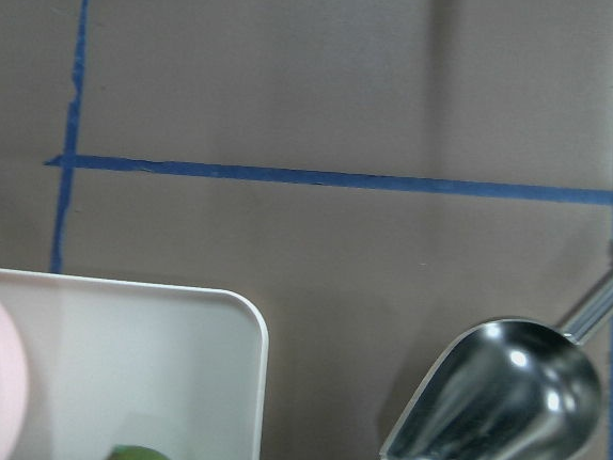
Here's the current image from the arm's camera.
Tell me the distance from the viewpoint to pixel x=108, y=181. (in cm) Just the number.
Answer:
37.1
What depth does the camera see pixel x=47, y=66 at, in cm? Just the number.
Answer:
37.9
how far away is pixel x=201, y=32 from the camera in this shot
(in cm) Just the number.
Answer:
37.5
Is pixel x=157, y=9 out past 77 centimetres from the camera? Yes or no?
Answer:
No.
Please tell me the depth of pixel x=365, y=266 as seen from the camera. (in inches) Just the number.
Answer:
14.0
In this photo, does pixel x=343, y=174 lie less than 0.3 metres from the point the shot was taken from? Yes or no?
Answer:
No.
